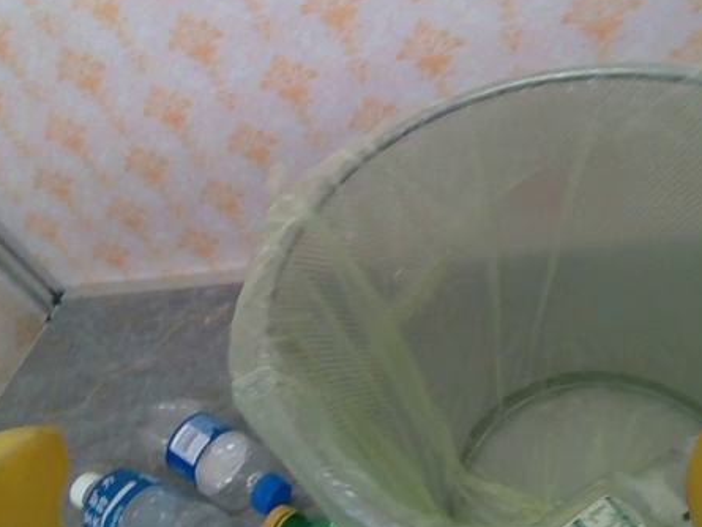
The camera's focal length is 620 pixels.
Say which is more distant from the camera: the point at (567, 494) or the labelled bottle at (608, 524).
The point at (567, 494)
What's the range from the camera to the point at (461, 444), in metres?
Approx. 0.481 m
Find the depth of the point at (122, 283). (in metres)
Approx. 0.867 m
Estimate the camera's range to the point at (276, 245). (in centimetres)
Approx. 30.8 cm
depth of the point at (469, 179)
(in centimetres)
Approx. 37.0 cm
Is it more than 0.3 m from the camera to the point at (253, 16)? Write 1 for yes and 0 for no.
1
